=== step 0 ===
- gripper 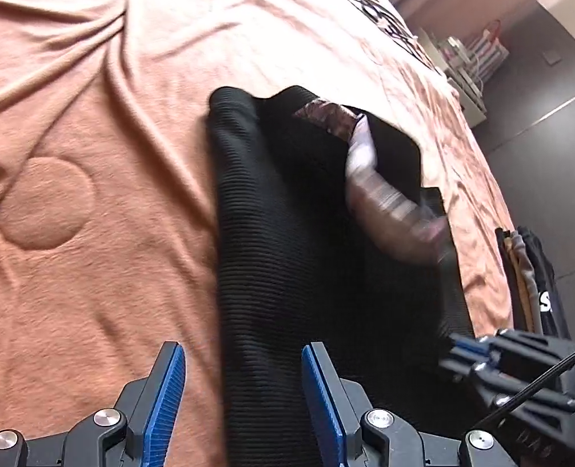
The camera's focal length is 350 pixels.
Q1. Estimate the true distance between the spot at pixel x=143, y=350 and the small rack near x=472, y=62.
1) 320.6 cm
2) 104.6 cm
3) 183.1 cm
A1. 3

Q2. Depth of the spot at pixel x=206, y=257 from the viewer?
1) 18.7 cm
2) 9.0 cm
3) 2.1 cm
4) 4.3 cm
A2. 1

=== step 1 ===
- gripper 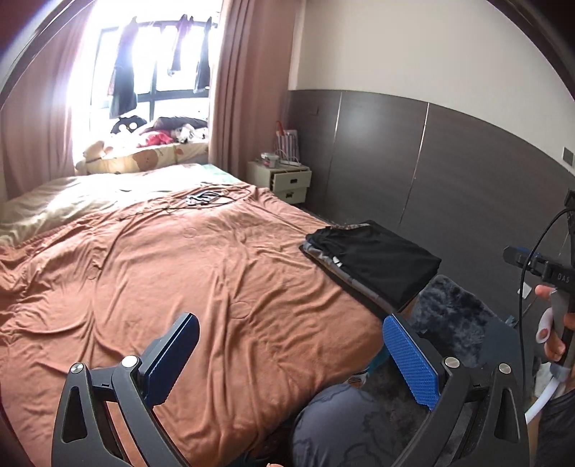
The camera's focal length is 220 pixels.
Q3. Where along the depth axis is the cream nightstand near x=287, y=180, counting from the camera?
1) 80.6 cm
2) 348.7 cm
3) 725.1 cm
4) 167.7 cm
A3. 4

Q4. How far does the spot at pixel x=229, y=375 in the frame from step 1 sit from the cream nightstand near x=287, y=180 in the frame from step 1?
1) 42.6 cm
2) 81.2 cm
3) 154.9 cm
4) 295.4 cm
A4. 3

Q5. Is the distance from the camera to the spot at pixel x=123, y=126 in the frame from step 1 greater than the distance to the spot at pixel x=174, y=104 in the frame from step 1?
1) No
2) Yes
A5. 1

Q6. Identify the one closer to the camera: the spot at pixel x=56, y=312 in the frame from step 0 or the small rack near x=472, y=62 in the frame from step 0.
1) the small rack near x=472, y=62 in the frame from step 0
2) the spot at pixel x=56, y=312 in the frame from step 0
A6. 2

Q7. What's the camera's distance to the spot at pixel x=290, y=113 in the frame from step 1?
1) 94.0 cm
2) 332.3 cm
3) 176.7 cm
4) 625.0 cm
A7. 3

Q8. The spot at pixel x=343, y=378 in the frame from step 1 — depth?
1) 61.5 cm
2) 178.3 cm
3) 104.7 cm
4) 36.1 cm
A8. 4

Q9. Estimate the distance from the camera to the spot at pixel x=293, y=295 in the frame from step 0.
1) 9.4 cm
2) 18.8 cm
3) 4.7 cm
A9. 2

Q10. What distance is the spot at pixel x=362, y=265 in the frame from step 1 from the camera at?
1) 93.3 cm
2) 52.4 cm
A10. 2

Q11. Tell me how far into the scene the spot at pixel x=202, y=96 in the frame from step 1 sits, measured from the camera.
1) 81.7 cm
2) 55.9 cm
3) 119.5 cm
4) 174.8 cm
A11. 4

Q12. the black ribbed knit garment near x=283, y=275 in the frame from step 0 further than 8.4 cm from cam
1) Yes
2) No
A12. 1

